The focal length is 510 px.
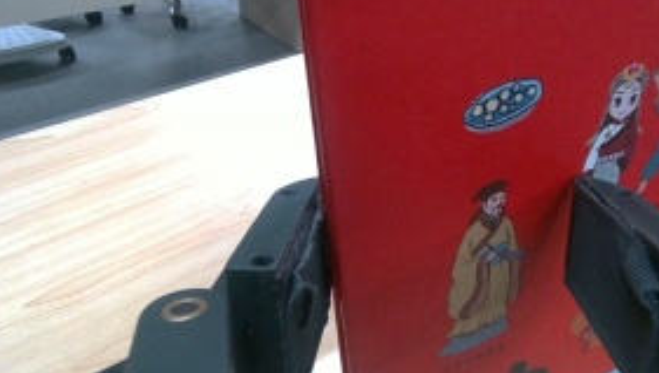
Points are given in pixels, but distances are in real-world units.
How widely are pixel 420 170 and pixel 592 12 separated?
0.04 meters

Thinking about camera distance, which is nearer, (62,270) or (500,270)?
(500,270)

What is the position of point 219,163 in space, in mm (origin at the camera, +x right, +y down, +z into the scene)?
(-80, -17, 393)

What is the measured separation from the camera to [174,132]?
1.399 feet

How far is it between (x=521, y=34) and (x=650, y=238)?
0.124 feet

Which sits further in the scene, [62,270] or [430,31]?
[62,270]

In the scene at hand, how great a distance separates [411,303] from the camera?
0.10 metres

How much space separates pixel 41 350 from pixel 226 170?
6.40 inches

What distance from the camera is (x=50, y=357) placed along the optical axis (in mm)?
268

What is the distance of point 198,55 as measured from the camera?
6.163ft

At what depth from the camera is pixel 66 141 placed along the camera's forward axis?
1.372ft

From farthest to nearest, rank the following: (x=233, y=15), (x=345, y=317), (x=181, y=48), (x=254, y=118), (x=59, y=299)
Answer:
(x=233, y=15), (x=181, y=48), (x=254, y=118), (x=59, y=299), (x=345, y=317)

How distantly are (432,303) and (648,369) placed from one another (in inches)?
1.62

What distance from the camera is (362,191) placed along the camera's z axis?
8.3 cm

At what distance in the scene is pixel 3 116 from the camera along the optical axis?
5.158 ft

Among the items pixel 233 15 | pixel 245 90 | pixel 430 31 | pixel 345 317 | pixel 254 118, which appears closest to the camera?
pixel 430 31

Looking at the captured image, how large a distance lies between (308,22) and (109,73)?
1874 millimetres

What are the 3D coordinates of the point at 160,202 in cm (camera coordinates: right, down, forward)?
(-11.1, 1.1, 35.7)

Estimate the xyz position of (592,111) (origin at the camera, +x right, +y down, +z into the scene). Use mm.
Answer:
(49, -14, 90)

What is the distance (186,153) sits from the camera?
1.322ft

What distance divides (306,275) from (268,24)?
2.05 m

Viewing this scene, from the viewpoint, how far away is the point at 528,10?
76mm

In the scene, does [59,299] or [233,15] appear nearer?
[59,299]
